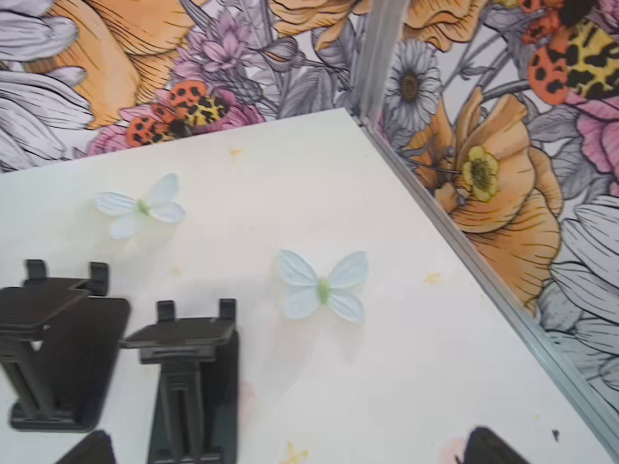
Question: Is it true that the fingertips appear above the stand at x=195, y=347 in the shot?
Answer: no

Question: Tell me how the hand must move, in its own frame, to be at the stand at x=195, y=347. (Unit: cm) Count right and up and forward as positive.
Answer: -6.3, -8.0, 11.9

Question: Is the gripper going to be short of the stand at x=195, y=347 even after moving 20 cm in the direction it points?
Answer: no

